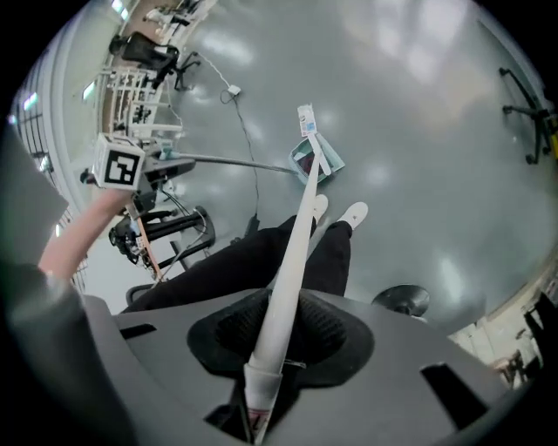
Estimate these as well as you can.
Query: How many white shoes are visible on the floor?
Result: There are two white shoes.
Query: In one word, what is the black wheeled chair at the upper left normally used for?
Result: Sitting
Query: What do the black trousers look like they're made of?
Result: They look like they're made of fabric.
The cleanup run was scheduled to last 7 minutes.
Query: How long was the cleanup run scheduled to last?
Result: It was scheduled to last 7 minutes.
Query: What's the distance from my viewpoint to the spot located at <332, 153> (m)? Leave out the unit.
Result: 0.673
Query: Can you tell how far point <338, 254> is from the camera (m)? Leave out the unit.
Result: 0.404
